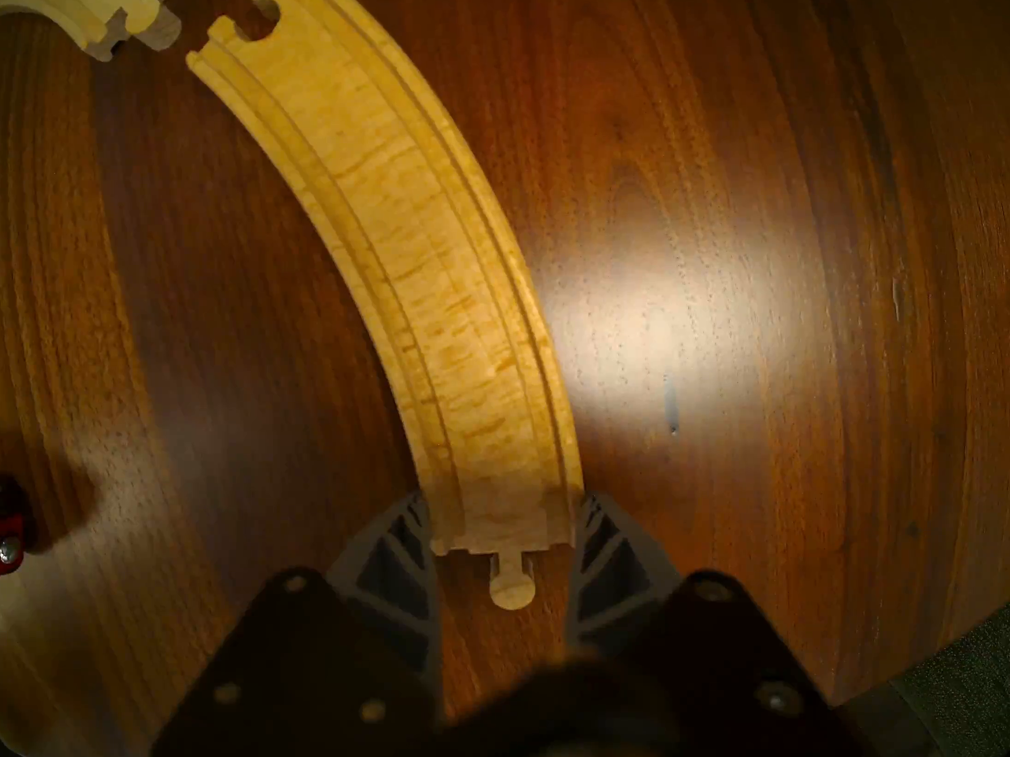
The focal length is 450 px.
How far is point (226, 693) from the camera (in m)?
0.052
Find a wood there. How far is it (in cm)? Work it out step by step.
Position in the image: (331, 98)
Edge pixels: (355, 303), (509, 225)
Size in the image = sqrt((509 - 355)^2 + (303 - 225)^2) = 173 px
Physical size: about 3.9 cm
Distance from the camera = focal length * physical size / size in the image = 450 * 3.9 / 173 = 10.1 cm
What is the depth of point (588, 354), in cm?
11.7
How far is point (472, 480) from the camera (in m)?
0.108
